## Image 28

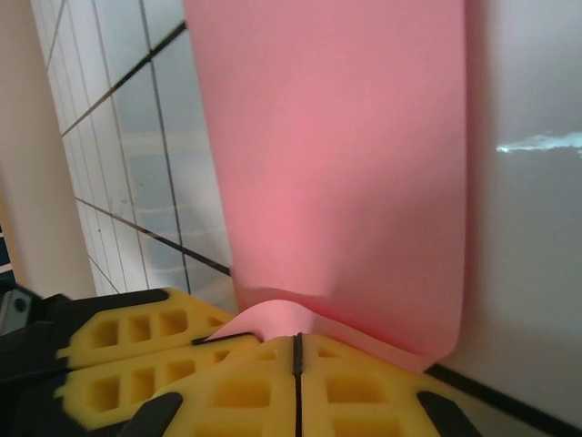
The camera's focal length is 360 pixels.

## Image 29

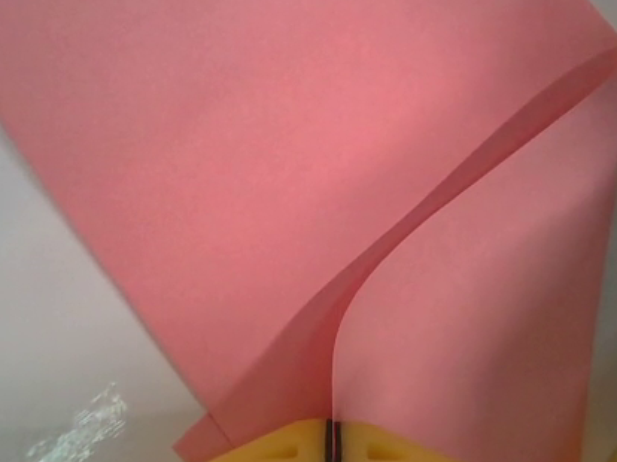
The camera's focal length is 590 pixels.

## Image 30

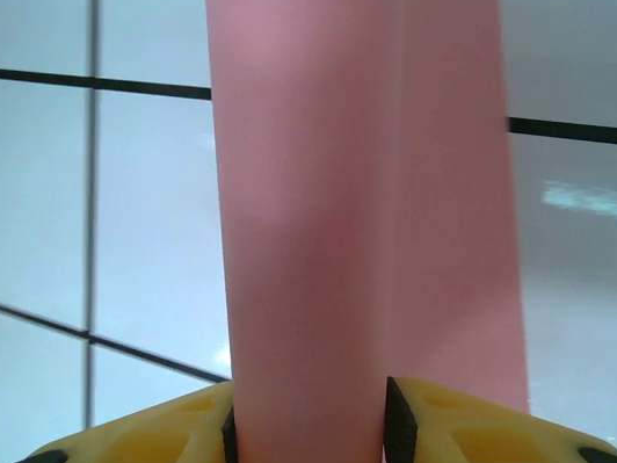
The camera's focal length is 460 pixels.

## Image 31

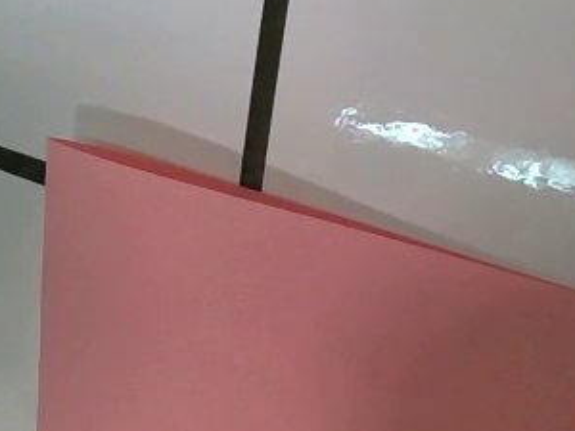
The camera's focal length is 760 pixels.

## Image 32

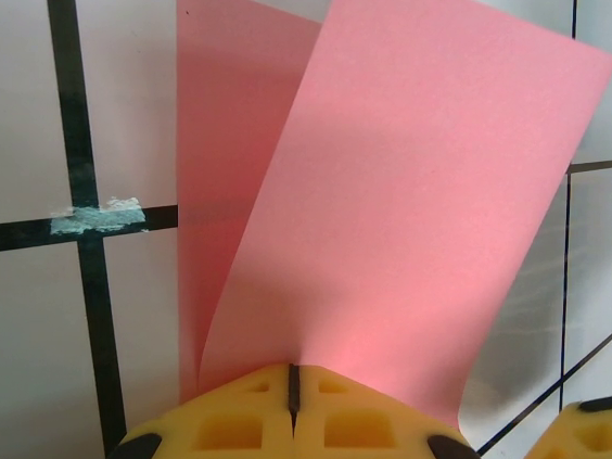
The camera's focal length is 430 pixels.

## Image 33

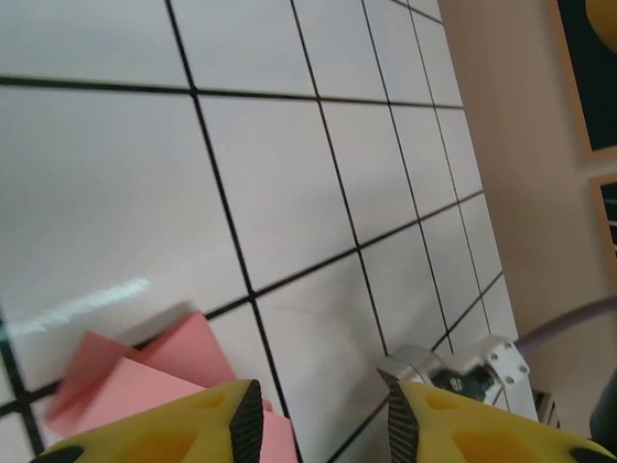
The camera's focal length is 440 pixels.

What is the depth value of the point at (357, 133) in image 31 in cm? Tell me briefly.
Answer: Close to 8.9 centimeters.
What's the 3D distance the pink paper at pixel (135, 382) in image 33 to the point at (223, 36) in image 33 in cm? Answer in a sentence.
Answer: My estimate is 17.1 centimeters.
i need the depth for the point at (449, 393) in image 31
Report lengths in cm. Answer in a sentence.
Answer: I'd estimate 8.2 centimeters.
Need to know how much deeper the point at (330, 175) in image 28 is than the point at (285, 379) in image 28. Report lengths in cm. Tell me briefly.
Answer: Looks like 2.2 centimeters.
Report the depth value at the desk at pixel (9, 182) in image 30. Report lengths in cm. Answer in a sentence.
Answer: The desk at pixel (9, 182) in image 30 sits about 18.8 centimeters away.
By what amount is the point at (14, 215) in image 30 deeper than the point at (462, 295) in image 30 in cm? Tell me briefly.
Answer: Around 5.7 centimeters, I think.
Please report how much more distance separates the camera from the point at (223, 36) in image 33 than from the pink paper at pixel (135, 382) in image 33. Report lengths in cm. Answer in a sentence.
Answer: The point at (223, 36) in image 33 is 7.6 centimeters farther back.
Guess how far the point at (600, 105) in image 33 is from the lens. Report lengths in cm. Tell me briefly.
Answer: Roughly 48.8 centimeters.
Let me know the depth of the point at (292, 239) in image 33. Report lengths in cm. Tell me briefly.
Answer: About 23.9 centimeters from the camera.
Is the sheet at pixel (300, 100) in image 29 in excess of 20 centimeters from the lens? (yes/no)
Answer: no
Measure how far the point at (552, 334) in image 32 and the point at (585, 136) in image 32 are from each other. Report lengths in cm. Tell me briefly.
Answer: About 9.3 centimeters.
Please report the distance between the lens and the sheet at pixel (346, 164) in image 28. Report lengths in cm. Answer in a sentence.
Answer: The depth is 8.6 centimeters.
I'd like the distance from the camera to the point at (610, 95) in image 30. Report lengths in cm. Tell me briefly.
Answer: 11.3 centimeters, roughly.
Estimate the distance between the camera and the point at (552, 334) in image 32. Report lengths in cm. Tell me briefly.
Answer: 19.7 centimeters.
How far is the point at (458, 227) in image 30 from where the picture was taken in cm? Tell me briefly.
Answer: Around 13.0 centimeters.
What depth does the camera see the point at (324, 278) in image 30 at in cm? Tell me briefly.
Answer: Estimated at 6.3 centimeters.
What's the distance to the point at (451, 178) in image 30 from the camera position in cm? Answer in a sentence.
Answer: It's roughly 12.9 centimeters from the lens.
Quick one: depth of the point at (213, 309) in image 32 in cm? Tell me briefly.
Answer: Looks like 8.3 centimeters.
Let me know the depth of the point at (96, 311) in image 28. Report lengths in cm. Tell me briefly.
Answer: Close to 13.2 centimeters.
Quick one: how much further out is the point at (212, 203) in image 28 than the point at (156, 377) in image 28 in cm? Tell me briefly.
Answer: About 3.7 centimeters.
